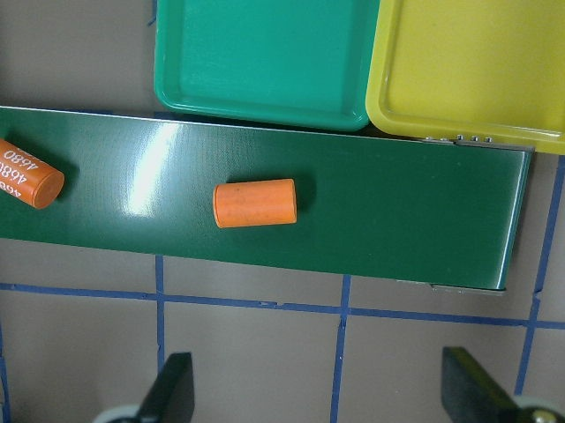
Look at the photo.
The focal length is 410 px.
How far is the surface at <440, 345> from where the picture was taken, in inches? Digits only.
21.1
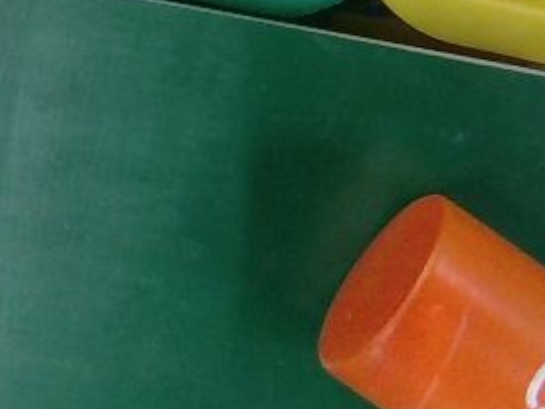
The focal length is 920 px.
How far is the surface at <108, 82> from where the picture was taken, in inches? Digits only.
8.3
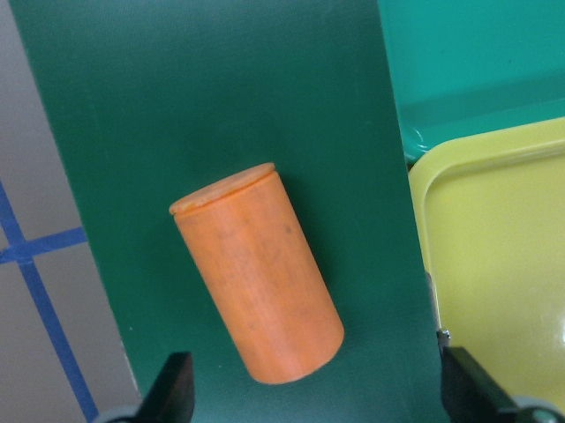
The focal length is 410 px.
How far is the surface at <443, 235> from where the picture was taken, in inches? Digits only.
10.6
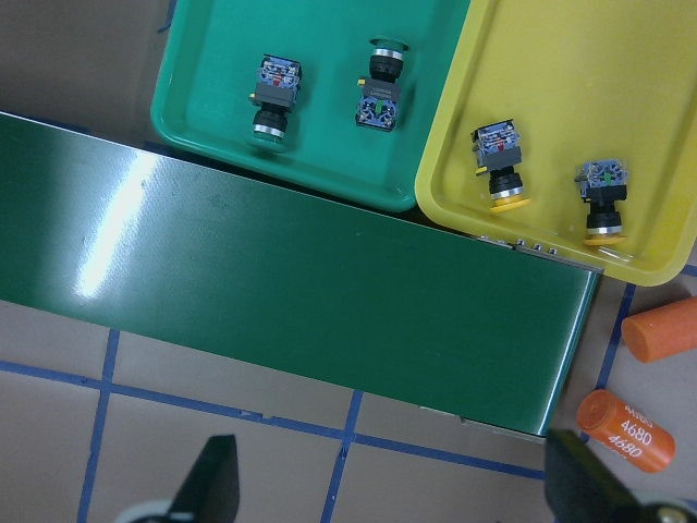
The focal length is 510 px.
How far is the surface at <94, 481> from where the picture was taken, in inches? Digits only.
20.3
